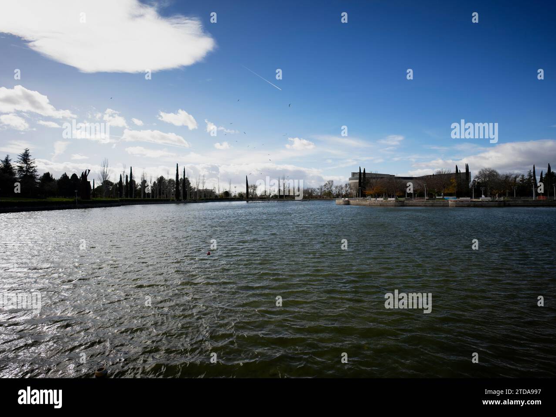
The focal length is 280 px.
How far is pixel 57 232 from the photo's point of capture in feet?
74.5

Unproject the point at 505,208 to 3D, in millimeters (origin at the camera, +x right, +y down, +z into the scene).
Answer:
(56498, -10, 69689)

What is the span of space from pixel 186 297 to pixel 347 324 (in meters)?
4.77

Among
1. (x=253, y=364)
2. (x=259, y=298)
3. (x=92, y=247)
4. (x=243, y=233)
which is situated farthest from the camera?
(x=243, y=233)

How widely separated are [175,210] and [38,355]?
59.9 metres

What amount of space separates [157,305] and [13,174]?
8777 cm

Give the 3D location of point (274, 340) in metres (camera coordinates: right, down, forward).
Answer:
(-0.06, 2.82, 6.01)

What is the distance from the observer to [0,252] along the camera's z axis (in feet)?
48.9

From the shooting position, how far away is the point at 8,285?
9.65 metres

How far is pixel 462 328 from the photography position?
659 centimetres

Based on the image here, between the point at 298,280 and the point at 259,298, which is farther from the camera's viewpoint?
the point at 298,280

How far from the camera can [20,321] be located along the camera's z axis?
6.85m

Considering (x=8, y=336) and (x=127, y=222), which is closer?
(x=8, y=336)

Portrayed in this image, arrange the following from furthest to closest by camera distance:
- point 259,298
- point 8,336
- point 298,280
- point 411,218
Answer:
point 411,218 > point 298,280 > point 259,298 > point 8,336

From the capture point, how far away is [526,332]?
640 cm

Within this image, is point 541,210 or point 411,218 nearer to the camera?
point 411,218

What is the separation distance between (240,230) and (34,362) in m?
20.3

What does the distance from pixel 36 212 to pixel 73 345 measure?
58.2m

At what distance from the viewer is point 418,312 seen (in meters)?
7.48

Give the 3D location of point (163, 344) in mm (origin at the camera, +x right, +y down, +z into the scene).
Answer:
(-2346, 2793, 5804)

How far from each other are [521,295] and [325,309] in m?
6.48

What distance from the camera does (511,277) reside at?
10.8 metres

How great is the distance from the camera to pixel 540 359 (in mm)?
5307
